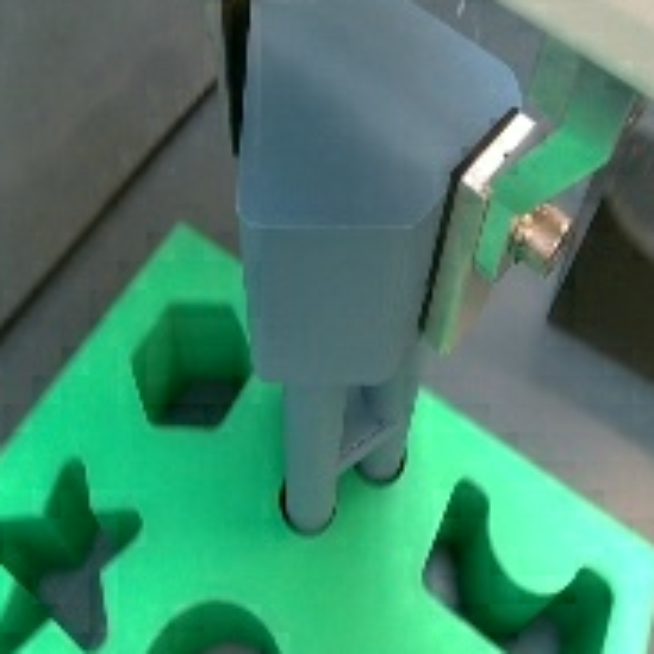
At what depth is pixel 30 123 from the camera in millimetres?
311

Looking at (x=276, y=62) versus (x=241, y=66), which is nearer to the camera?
(x=276, y=62)

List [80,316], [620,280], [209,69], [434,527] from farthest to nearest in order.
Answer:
[209,69] → [80,316] → [620,280] → [434,527]

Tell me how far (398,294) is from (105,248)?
10.22 inches

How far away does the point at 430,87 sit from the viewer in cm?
13.0

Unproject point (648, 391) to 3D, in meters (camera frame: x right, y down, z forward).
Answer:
(0.174, 0.026, 0.307)

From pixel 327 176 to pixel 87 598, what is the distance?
0.642 feet

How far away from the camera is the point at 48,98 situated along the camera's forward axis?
317 mm

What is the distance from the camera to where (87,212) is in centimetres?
33.7

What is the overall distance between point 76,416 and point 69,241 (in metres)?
0.131

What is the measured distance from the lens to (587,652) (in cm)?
21.1

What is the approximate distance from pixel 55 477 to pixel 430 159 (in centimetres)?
17.6

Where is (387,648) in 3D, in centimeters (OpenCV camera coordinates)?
(2.1, 8.4, 19.5)

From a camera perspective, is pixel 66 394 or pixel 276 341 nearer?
pixel 276 341

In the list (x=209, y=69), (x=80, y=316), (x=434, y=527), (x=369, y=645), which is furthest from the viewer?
(x=209, y=69)

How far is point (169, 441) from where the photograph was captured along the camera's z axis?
8.86 inches

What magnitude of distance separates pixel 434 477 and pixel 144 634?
11.6 cm

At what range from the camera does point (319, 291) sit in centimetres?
12.0

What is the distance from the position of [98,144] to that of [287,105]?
25.8 cm

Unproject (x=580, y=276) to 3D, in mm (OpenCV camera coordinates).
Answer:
(133, -20, 296)

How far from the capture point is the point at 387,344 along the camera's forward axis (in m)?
0.132

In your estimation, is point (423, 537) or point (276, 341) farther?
point (423, 537)

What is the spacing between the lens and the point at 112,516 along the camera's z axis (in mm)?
214
